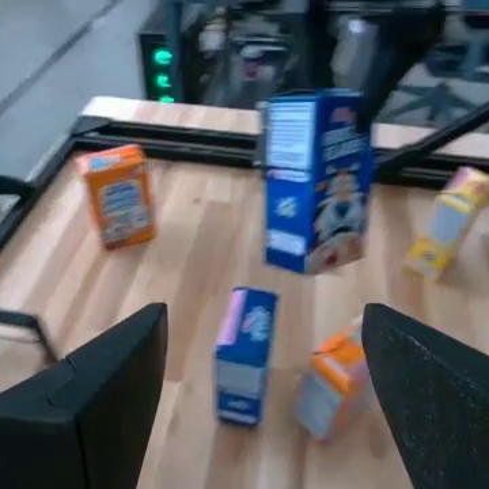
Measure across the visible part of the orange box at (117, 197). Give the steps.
Actual size ≈ 7.3 cm
Edge pixels: (90, 203), (150, 190)
Size in the image = √((150 − 90)² + (203 − 190)²) = 61 px
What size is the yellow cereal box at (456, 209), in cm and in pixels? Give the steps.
Actual size ≈ 13.8 cm
Edge pixels: (416, 271), (481, 172)
Size in the image = √((481 − 416)² + (271 − 172)²) = 118 px
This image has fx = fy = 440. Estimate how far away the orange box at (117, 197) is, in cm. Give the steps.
Depth = focal length × actual size / size in the image = 440 × 7.3 / 61 = 52.7 cm
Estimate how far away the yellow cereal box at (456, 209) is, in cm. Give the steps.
Depth = focal length × actual size / size in the image = 440 × 13.8 / 118 = 51.5 cm
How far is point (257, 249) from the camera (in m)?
0.590
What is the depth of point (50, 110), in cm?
261.5
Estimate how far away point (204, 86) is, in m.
2.408
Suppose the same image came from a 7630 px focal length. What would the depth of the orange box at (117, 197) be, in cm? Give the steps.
Depth = focal length × actual size / size in the image = 7630 × 7.3 / 61 = 913.1 cm
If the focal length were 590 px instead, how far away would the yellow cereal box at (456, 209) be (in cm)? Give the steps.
Depth = focal length × actual size / size in the image = 590 × 13.8 / 118 = 69.0 cm
